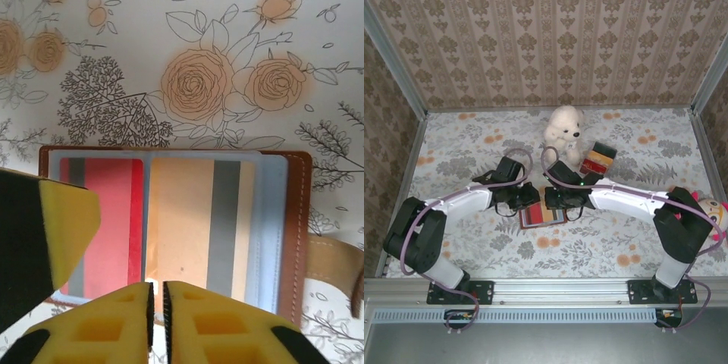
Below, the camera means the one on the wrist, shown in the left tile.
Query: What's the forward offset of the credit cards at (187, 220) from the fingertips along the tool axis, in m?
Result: 0.06 m.
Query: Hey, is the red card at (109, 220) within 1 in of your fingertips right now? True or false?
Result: False.
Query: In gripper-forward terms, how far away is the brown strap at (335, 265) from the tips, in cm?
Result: 4 cm.
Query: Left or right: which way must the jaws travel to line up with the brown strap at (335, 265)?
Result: Right.
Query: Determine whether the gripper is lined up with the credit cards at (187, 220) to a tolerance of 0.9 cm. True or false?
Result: False.
